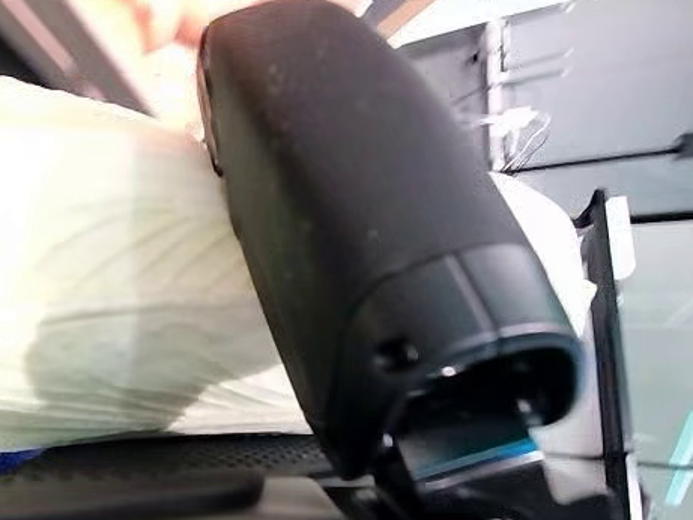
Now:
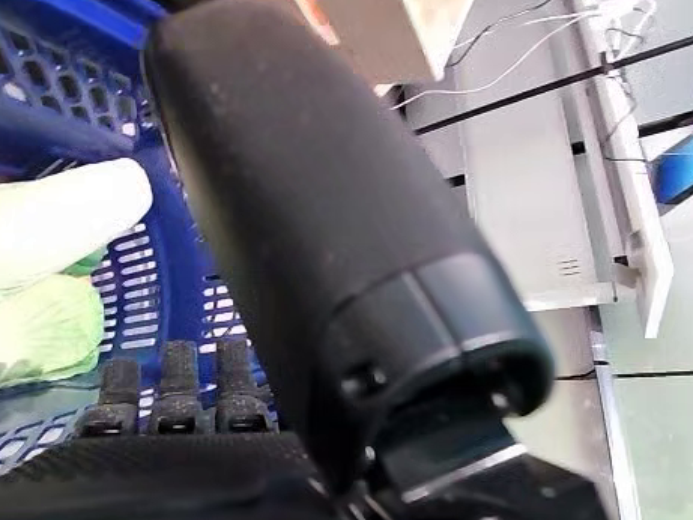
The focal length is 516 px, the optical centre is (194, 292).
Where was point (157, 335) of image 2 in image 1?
out of view
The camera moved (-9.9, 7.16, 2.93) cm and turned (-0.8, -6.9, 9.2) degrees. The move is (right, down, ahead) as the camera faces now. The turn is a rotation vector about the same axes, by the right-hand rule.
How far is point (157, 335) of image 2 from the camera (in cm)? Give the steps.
In image 1: out of view, so can't triangulate
Estimated depth ≈ 50.6 cm
